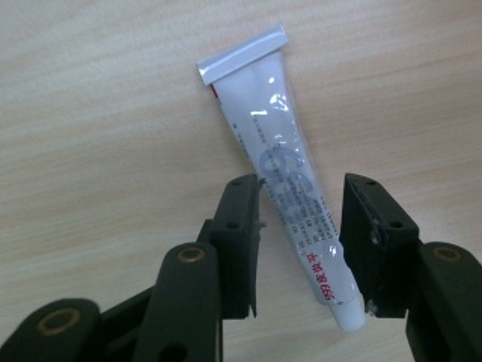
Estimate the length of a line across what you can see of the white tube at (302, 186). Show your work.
Real span ≈ 12.7 cm
Edges: (238, 45), (363, 318)
Apparent span = sqrt((363 - 238)^2 + (318 - 45)^2) = 300 px
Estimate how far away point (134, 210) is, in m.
0.139
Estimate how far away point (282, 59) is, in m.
0.125
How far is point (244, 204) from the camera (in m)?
0.086
